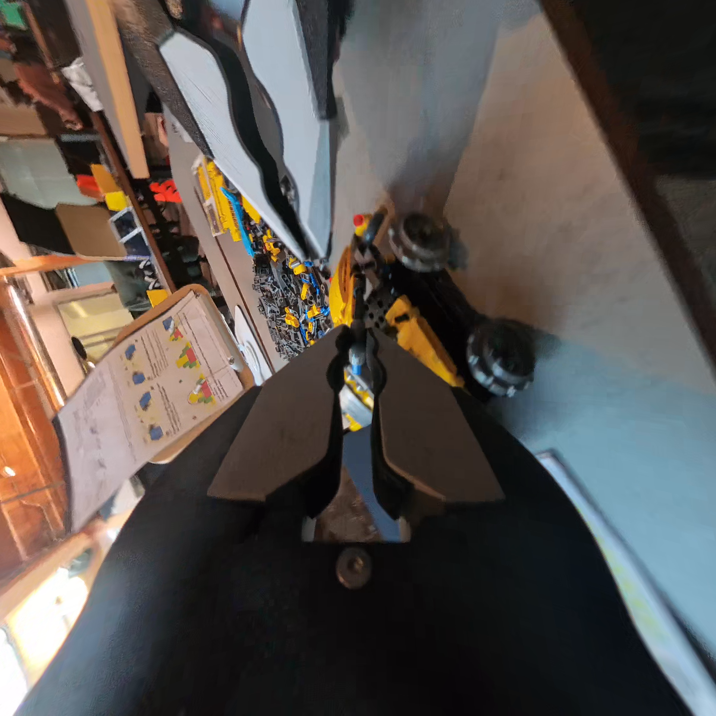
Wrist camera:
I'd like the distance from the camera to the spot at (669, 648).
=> About 15.3 centimeters
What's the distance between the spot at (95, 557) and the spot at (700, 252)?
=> About 737.0 centimeters
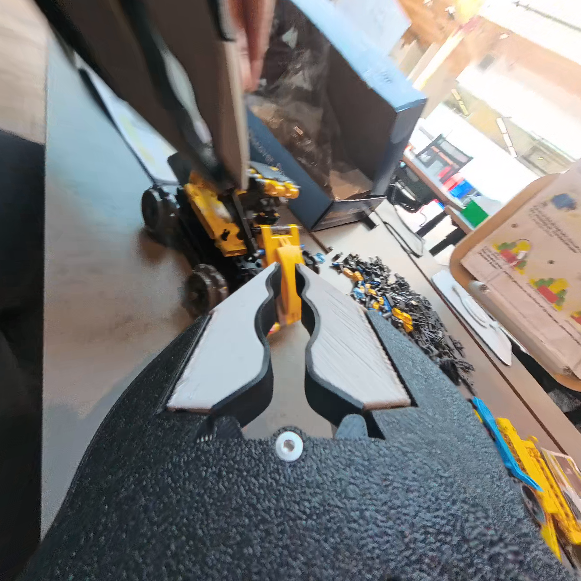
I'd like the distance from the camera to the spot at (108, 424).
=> About 5.9 centimeters
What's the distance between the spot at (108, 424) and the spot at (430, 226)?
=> About 226.6 centimeters
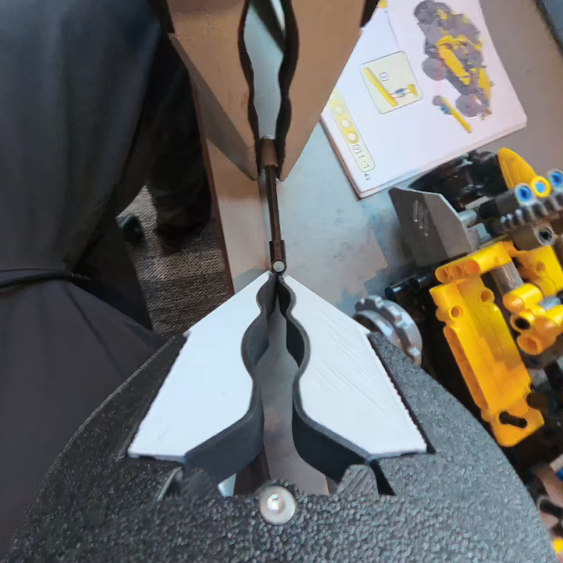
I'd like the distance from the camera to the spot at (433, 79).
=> About 19.2 centimeters
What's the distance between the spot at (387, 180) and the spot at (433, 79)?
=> About 7.1 centimeters
